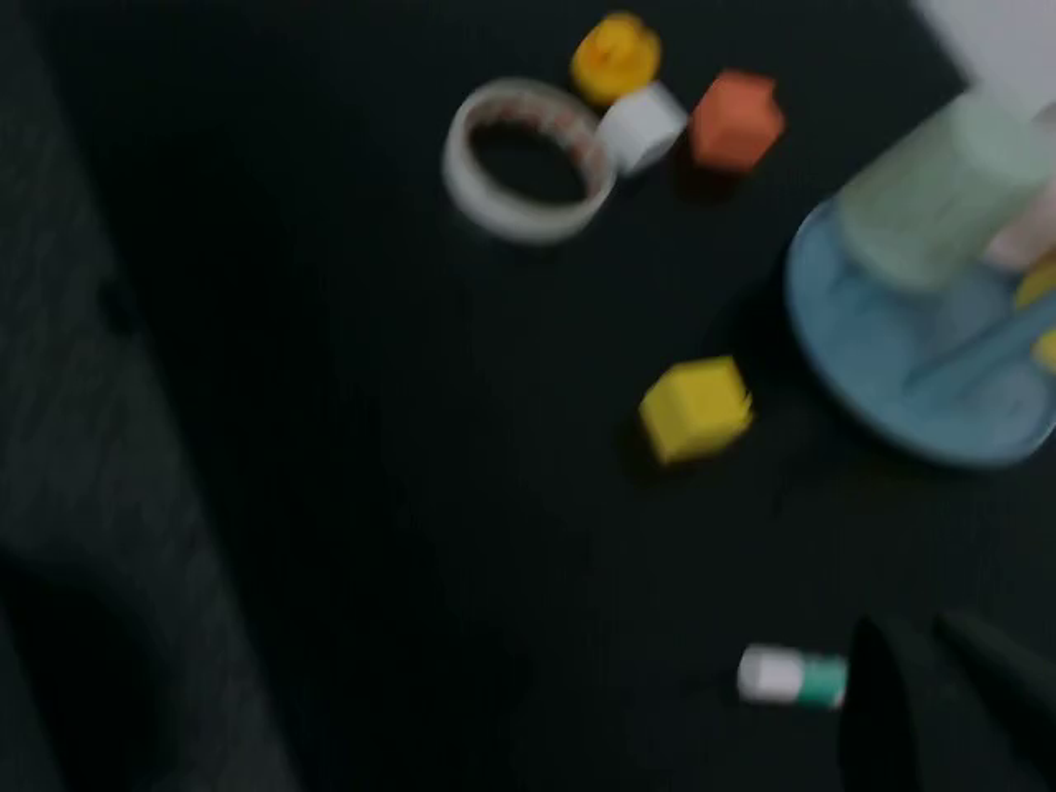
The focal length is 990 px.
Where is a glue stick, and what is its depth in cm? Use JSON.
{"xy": [792, 675], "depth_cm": 46.2}
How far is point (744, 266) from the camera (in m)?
0.56
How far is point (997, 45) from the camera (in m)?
0.74
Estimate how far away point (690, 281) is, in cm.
54.6
